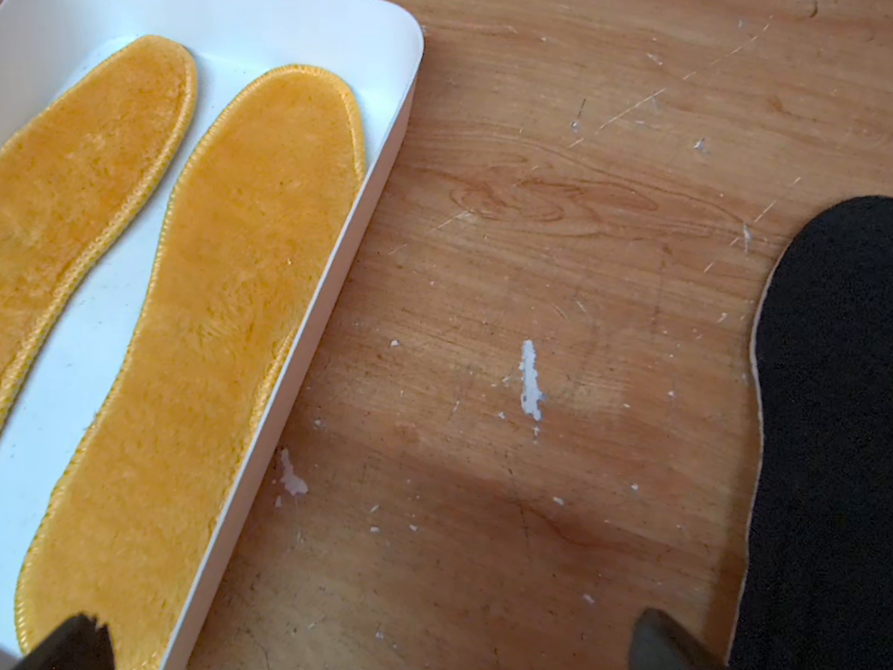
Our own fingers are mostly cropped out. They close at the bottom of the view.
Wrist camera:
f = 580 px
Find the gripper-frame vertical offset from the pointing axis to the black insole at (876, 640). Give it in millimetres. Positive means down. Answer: 61
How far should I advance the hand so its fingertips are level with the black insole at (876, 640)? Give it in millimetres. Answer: 45
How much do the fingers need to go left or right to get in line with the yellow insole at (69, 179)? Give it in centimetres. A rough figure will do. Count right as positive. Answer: -13
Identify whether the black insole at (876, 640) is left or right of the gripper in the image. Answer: right
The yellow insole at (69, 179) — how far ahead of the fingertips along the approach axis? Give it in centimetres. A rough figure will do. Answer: 18
